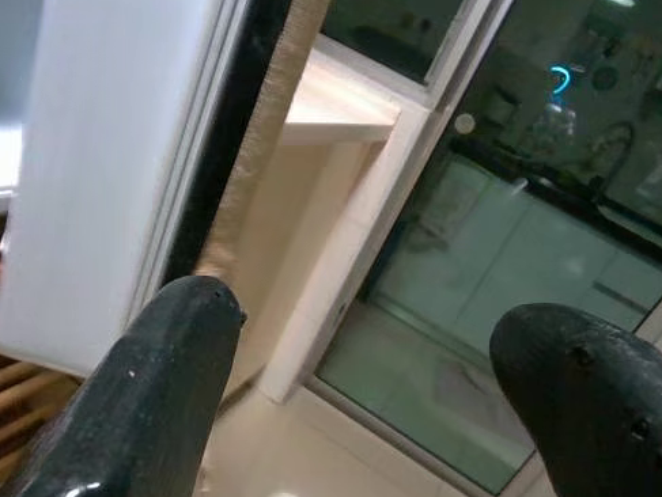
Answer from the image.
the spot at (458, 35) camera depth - 978 millimeters
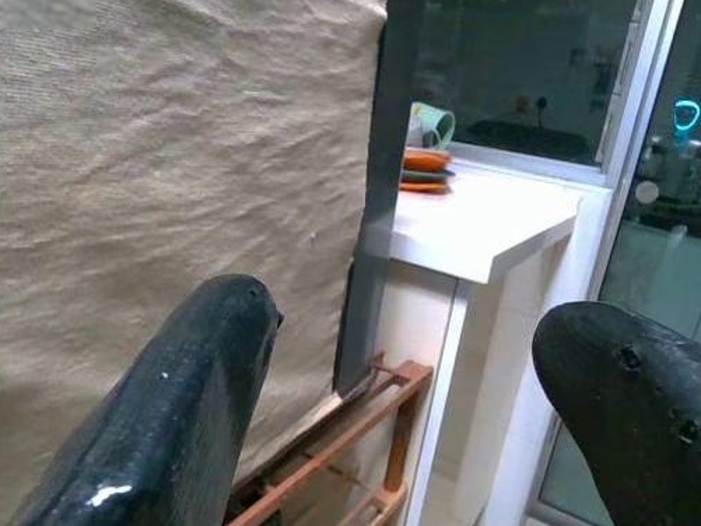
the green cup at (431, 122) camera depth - 942 millimeters
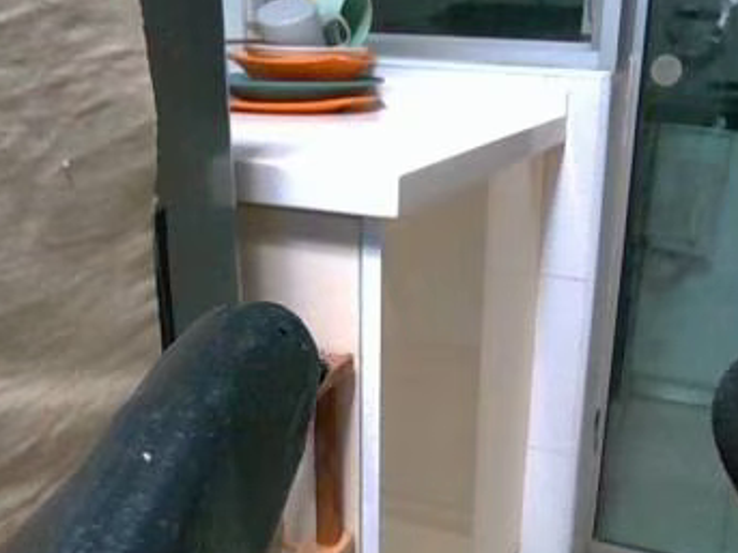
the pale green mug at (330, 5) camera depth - 982 millimeters
